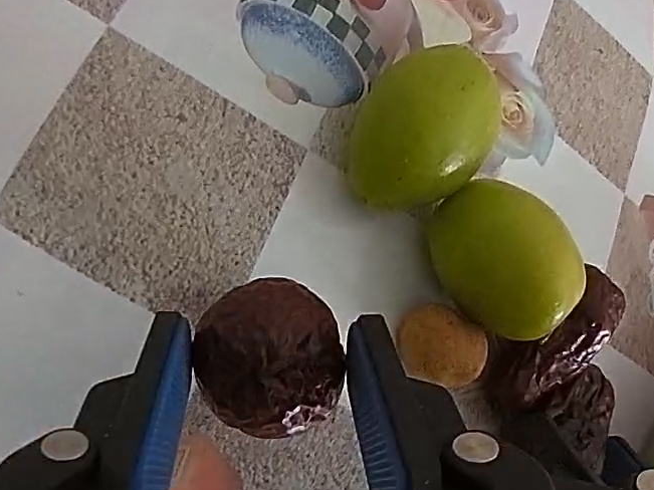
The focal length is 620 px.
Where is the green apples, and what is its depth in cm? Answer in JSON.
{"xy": [420, 129], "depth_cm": 15.6}
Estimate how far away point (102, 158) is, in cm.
15.5
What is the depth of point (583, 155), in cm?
22.0
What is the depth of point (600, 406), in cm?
17.4
